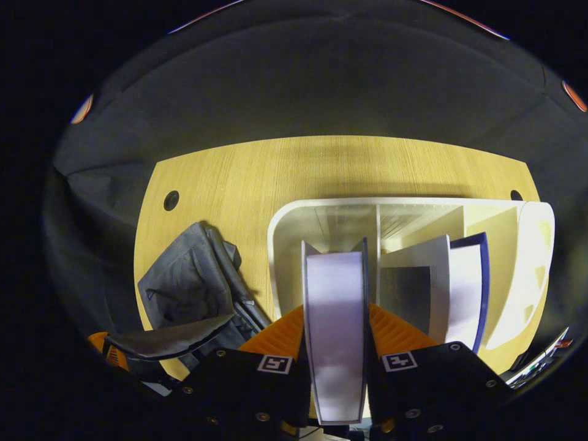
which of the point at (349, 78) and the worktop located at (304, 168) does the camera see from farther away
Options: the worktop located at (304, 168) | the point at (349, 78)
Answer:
the worktop located at (304, 168)
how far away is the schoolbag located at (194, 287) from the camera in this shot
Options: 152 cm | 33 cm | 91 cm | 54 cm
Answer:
33 cm
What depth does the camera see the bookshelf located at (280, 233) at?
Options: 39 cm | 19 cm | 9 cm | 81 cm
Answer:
19 cm
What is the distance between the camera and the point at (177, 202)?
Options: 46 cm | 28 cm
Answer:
46 cm
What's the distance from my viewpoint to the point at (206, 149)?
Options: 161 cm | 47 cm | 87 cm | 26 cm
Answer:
47 cm
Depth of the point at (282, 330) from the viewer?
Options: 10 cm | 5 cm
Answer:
10 cm
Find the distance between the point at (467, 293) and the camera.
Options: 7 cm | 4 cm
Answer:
7 cm
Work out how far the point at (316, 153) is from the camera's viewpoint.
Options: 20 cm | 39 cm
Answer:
39 cm
